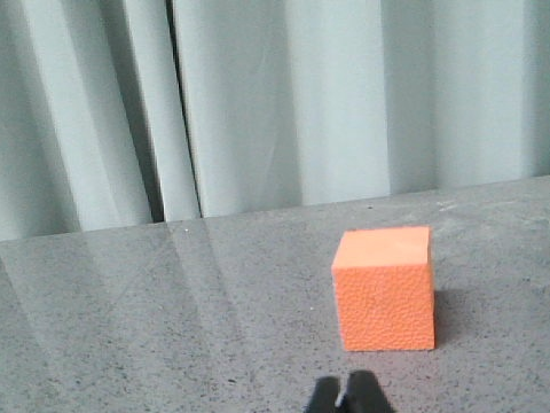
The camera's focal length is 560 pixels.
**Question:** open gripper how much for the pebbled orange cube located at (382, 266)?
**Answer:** About 5.9 cm, judging by the image.

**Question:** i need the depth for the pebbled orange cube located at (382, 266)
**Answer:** About 33.6 cm.

